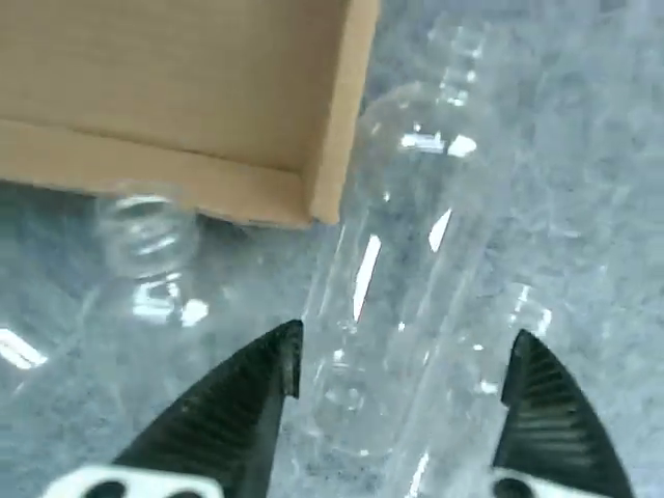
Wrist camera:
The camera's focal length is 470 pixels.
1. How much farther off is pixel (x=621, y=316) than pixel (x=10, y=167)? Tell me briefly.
Estimated 4.7 centimeters.
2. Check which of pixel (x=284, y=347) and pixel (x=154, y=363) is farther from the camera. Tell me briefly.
Pixel (x=154, y=363) is further.
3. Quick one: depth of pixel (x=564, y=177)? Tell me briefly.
The depth is 13.9 centimeters.
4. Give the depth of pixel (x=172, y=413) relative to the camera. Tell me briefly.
The camera is 8.8 centimeters from pixel (x=172, y=413).
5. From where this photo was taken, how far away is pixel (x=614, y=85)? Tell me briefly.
Somewhere near 13.0 centimeters.
